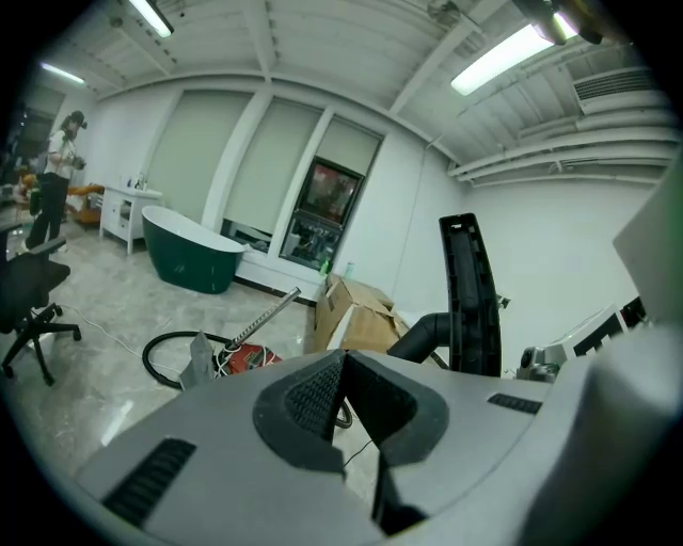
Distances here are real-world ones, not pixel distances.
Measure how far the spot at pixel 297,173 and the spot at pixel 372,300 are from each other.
Approx. 166 cm.
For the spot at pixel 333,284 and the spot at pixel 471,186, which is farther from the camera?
The spot at pixel 471,186.
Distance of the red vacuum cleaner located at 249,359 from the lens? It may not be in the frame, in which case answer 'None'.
Approx. 52 cm.
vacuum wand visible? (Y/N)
Y.
